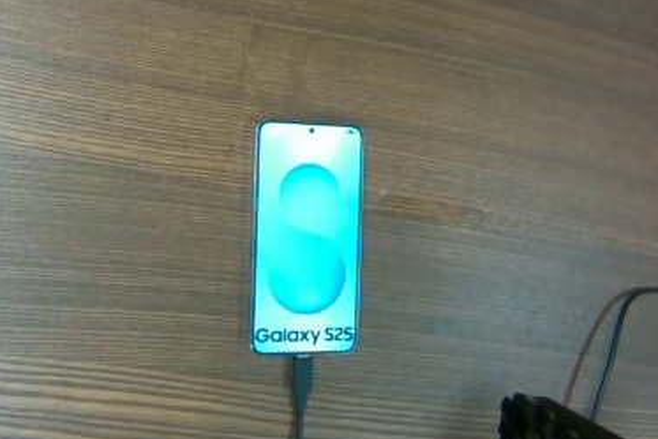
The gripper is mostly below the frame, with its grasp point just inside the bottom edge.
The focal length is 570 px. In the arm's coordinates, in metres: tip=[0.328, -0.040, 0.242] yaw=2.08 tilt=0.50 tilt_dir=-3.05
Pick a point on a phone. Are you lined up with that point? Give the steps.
Phone: pixel (307, 154)
Going straight down, the gripper lands at: (158, 275)
Gap right in the picture ≈ 0.091 m
Gap up in the picture ≈ 0.074 m
Picture right, in the arm's axes = (cos(yaw), sin(yaw)) = (cos(2.08), sin(2.08)) = (-0.487, 0.873)
Picture up, in the arm's axes = (-sin(yaw), cos(yaw)) = (-0.873, -0.487)
Move = gap right × picture right + gap up × picture up = 0.091 × (-0.487, 0.873) + 0.074 × (-0.873, -0.487) = (-0.109, 0.043) m
Target = tip + move = (0.328, -0.040) + (-0.109, 0.043) = (0.219, 0.003) m
Distance to move = √((-0.109)² + 0.043²) = 0.117 m
Lined up (within 0.02 m)? 0.117 ≥ 0.02, so no
